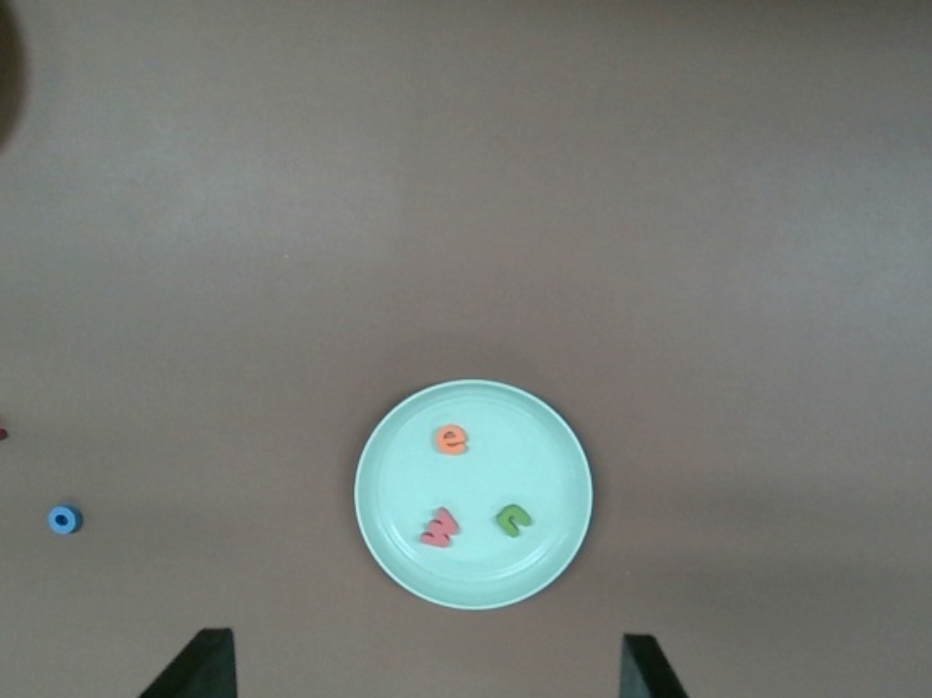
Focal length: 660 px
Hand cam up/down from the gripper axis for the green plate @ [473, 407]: up
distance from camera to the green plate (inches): 22
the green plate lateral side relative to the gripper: right
